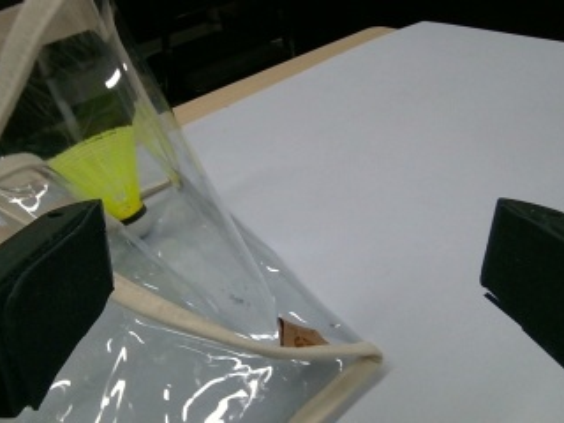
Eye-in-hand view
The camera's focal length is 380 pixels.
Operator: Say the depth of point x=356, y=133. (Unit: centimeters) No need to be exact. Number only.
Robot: 39
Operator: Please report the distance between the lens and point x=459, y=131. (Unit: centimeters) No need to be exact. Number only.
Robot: 38
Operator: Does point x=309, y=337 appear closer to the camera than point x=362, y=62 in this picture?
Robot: Yes.
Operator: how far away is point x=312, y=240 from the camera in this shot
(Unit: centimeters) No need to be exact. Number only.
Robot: 28
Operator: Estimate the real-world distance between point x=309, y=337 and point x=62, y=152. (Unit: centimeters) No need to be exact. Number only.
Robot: 21
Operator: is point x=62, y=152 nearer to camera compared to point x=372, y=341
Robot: No.
